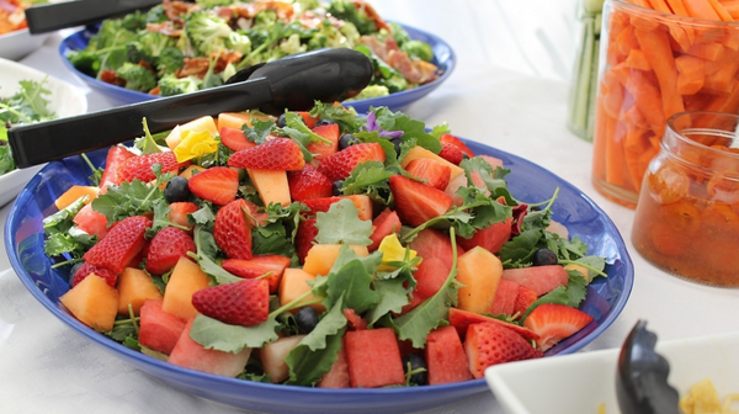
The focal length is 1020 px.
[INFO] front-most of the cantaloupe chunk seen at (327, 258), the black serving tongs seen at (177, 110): cantaloupe chunk
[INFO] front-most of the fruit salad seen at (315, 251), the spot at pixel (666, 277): fruit salad seen at (315, 251)
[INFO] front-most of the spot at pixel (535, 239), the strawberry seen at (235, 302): strawberry seen at (235, 302)
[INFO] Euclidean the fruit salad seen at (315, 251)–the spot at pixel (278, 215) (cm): 4
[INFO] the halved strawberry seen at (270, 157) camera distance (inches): 22
